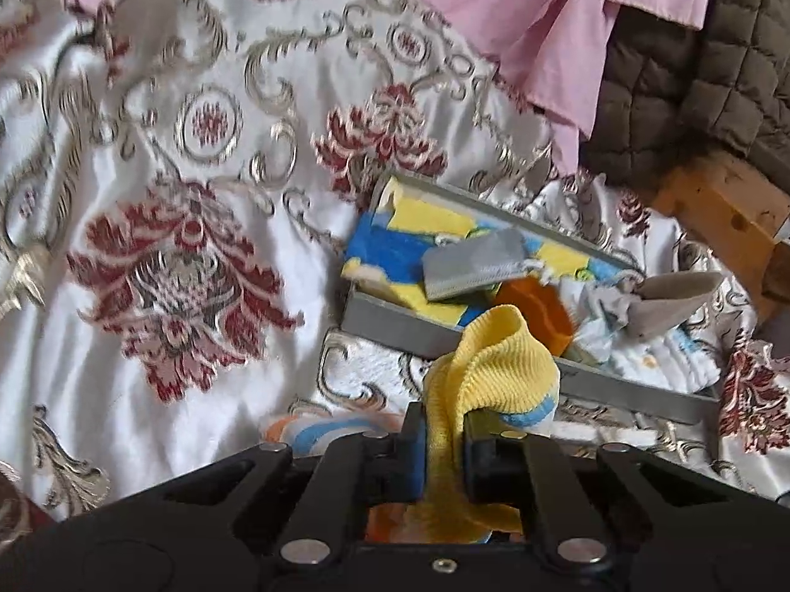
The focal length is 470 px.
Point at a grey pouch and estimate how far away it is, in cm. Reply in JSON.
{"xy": [477, 262], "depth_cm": 39.3}
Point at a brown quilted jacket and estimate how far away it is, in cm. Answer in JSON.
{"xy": [724, 76], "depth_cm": 61.5}
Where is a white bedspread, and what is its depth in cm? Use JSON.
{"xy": [124, 133], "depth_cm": 31.4}
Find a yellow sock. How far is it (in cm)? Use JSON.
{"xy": [490, 360], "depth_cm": 14.3}
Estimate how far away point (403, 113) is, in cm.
52.0
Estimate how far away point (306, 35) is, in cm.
44.7
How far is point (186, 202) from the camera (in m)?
0.293
